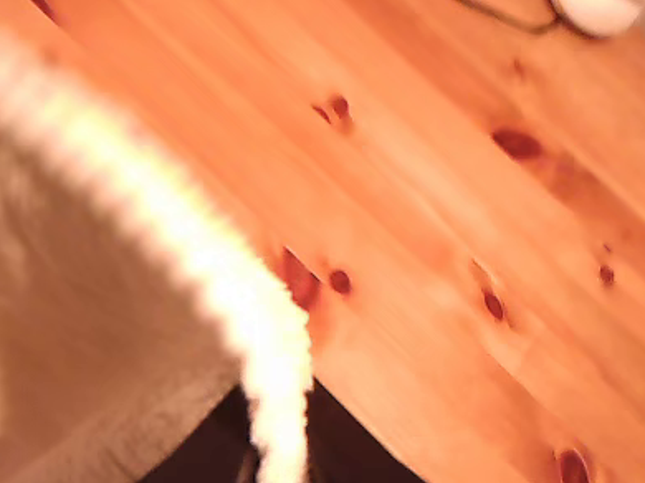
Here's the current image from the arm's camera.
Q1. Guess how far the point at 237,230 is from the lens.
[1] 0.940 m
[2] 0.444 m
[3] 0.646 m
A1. 2

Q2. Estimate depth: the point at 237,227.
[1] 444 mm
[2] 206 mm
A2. 1

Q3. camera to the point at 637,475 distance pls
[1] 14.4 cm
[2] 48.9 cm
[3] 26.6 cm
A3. 2

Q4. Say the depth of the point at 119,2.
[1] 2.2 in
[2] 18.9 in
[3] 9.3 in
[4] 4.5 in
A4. 2

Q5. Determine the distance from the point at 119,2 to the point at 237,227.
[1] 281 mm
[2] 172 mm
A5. 2

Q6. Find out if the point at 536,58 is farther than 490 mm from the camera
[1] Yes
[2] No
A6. 1

